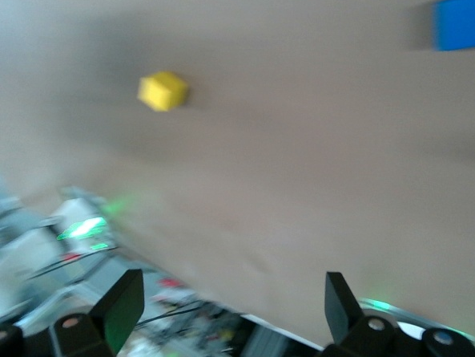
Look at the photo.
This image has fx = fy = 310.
**Question:** Please estimate how far the blue block at [470, 19] lies ahead of the gripper tips along its pointing axis.
[A] 0.081 m
[B] 0.041 m
[C] 0.160 m
**Answer:** [C]

**Question:** I need to center on the blue block at [470, 19]. Shift left or right?
[A] right
[B] left
**Answer:** [A]

**Question:** Tell me whether the blue block at [470, 19] is above or below the gripper axis in the wrist view, and how far.
[A] down 0.187 m
[B] up 0.187 m
**Answer:** [B]

